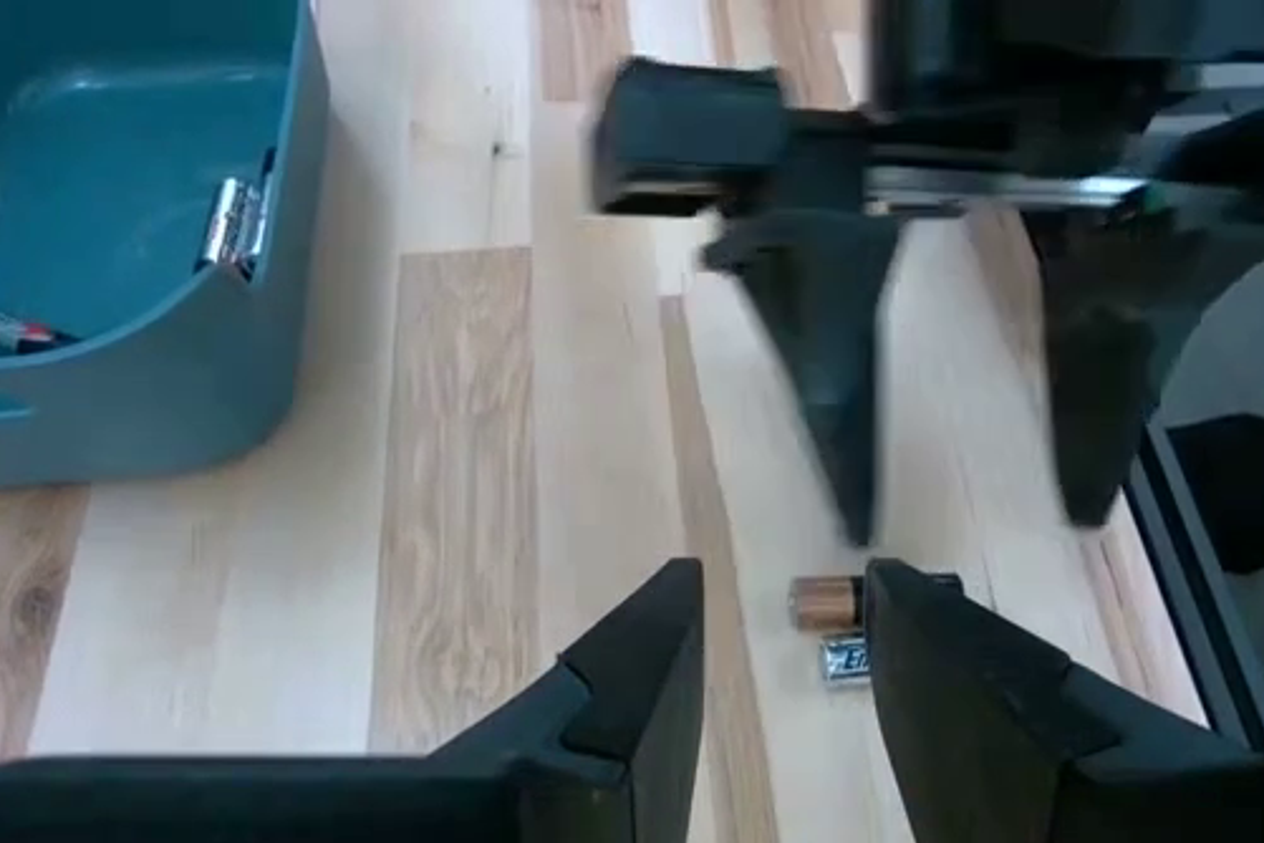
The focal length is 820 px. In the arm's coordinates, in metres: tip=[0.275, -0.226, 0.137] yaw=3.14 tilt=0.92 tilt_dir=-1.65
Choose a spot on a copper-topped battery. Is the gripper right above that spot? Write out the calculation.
Copper-topped battery: pixel (828, 596)
Spot straight below the gripper: (699, 793)
Gap right in the picture: about 0.036 m
Gap up in the picture: about 0.050 m
Picture right, in the arm's axes = (cos(yaw), sin(yaw)) = (cos(3.14), sin(3.14)) = (-1.000, 0.002)
Picture up, in the arm's axes = (-sin(yaw), cos(yaw)) = (-0.002, -1.000)
Move = gap right * picture right + gap up * picture up = 0.036 * (-1.000, 0.002) + 0.050 * (-0.002, -1.000) = (-0.036, -0.050) m
New position = tip + move = (0.275, -0.226) + (-0.036, -0.050) = (0.239, -0.276) m
Length of the move = sqrt((-0.036)^2 + (-0.050)^2) = 0.062 m
Lined up (within 0.02 m)? 0.062 >= 0.02, so no
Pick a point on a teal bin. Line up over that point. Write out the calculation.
Teal bin: pixel (81, 109)
Spot straight below the gripper: (699, 793)
Gap right in the picture: about -0.239 m
Gap up in the picture: about 0.237 m
Picture right, in the arm's axes = (cos(yaw), sin(yaw)) = (cos(3.14), sin(3.14)) = (-1.000, 0.002)
Picture up, in the arm's axes = (-sin(yaw), cos(yaw)) = (-0.002, -1.000)
Move = gap right * picture right + gap up * picture up = -0.239 * (-1.000, 0.002) + 0.237 * (-0.002, -1.000) = (0.239, -0.237) m
New position = tip + move = (0.275, -0.226) + (0.239, -0.237) = (0.514, -0.463) m
Length of the move = sqrt(0.239^2 + (-0.237)^2) = 0.337 m
Lined up already (within 0.02 m)? 0.337 >= 0.02, so no
